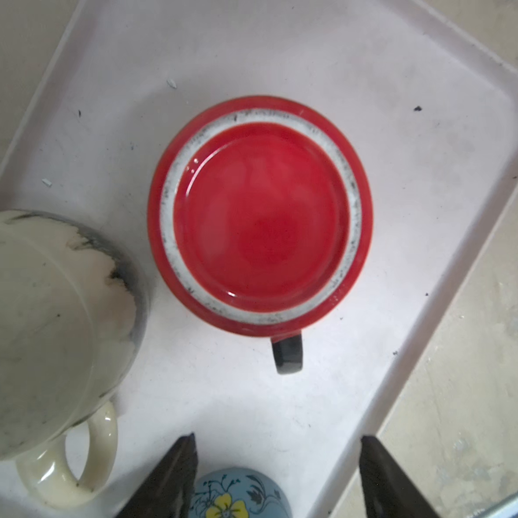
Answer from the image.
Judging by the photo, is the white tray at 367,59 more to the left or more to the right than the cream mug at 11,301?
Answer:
right
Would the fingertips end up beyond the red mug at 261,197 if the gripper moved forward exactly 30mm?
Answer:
nope
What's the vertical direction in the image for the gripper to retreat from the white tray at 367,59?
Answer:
down
